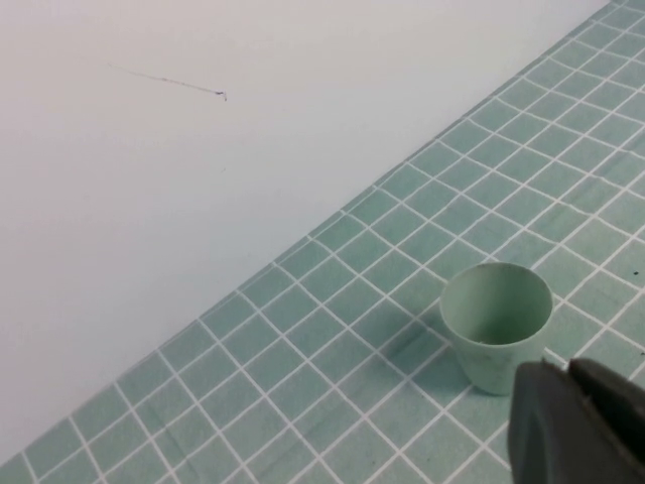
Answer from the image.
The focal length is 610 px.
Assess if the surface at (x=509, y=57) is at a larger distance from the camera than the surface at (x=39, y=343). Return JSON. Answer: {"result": true}
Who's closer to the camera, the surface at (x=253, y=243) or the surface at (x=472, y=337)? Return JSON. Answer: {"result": "surface at (x=472, y=337)"}
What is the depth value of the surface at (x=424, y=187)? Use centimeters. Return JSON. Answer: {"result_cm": 64.5}
